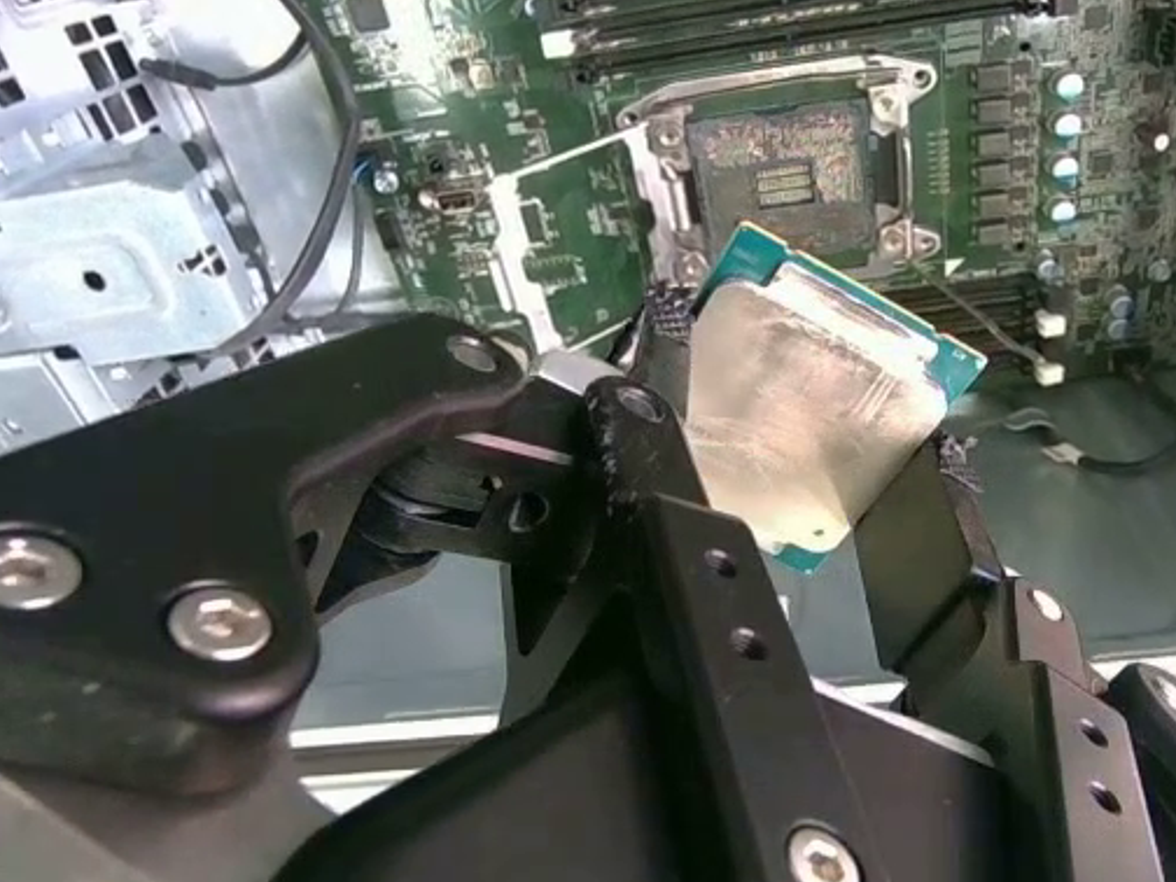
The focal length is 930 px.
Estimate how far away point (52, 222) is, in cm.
24.0
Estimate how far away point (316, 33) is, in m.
0.28
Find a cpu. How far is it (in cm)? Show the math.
Pixel: (817, 404)
Endpoints: (687, 343), (898, 467)
Apparent size = sqrt((898 - 687)^2 + (467 - 343)^2) = 245 px
True size ≈ 4.0 cm
Distance from the camera = focal length * true size / apparent size = 930 * 4.0 / 245 = 15.2 cm
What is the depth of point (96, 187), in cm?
23.5
